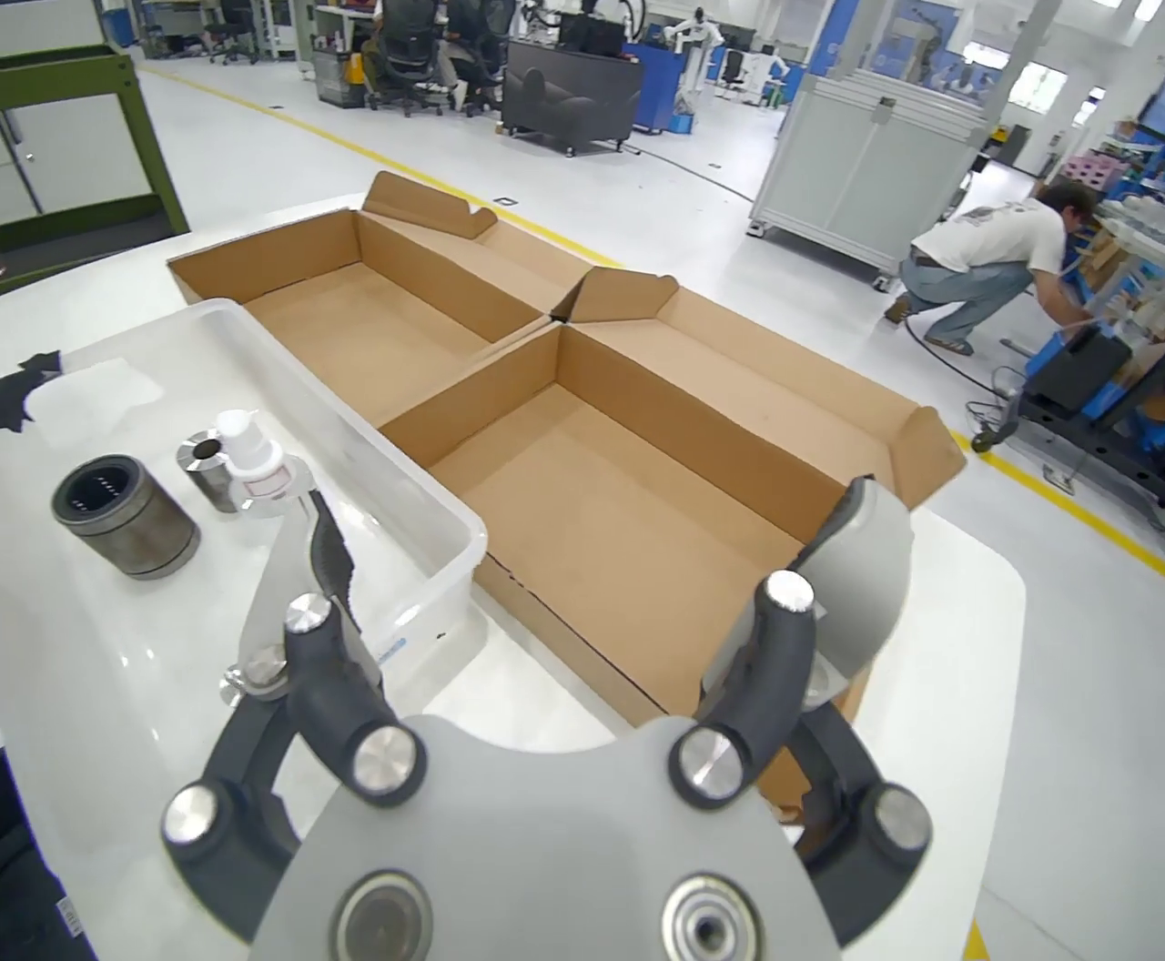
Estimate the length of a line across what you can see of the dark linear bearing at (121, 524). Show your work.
Real span ≈ 4.9 cm
Edges: (95, 551), (160, 486)
Apparent span = √((160 - 95)² + (551 - 486)²) = 92 px
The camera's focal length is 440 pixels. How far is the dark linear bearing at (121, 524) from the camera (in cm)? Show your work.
Depth = focal length × real span / apparent span = 440 × 4.9 / 92 = 23.4 cm
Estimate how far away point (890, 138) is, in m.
1.823
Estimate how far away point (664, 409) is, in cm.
38.2
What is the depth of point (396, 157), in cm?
272.3
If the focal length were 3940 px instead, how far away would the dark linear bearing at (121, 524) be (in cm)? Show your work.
Depth = focal length × real span / apparent span = 3940 × 4.9 / 92 = 209.8 cm
